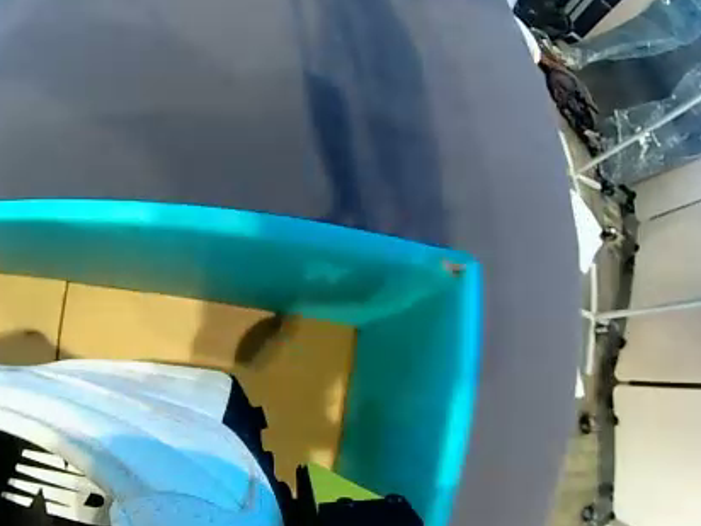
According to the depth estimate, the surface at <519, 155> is 0.333 metres from the camera.
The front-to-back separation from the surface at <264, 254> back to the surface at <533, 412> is 0.148 metres.
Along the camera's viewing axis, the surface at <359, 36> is 0.327 metres out.
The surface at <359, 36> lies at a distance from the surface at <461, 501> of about 0.439 metres.
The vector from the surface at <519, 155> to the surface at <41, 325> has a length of 0.451 metres.
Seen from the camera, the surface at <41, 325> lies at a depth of 0.187 metres.
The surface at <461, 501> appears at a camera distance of 0.235 metres.
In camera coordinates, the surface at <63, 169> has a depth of 0.225 metres.
